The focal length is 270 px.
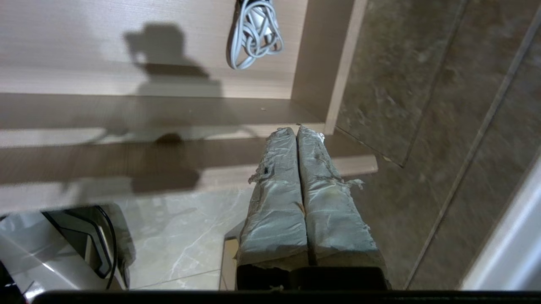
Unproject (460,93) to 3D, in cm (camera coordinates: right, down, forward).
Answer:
(22.5, -7.1, 32.4)

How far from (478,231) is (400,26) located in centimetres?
29.3

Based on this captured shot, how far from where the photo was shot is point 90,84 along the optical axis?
37.4 centimetres

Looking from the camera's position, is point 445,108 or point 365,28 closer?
point 445,108

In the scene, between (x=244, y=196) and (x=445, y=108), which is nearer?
(x=445, y=108)

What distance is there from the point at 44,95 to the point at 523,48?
551 millimetres

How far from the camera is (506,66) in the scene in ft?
0.919

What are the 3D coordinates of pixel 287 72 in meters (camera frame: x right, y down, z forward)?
(0.026, -0.137, 0.471)

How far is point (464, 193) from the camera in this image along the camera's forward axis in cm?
33.0

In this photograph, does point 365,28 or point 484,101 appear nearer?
point 484,101

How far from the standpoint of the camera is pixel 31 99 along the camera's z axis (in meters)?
0.336

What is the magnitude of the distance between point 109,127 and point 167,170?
9.5cm

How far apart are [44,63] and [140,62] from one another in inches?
4.44

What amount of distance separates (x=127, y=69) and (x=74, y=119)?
0.113m

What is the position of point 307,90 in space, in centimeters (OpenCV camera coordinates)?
(5.6, -9.9, 43.5)

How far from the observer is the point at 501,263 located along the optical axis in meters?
0.325

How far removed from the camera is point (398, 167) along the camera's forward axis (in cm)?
42.0

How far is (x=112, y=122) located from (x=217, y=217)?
0.611 m

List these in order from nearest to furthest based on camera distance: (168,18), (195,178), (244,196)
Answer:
(195,178)
(168,18)
(244,196)

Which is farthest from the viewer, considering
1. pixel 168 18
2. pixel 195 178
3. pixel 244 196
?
pixel 244 196

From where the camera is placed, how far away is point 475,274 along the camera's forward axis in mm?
333

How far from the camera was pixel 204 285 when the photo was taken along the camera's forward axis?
0.991 meters

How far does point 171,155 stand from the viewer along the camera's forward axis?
0.299m
